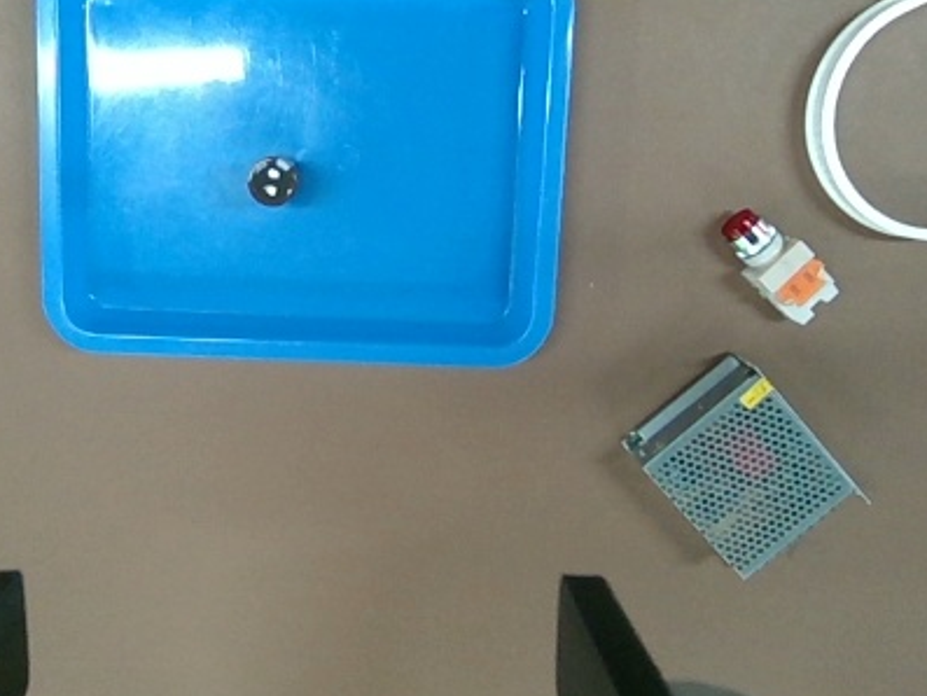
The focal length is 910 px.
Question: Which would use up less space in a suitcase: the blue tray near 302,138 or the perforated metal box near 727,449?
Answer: the perforated metal box

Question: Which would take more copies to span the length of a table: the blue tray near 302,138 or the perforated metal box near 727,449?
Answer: the perforated metal box

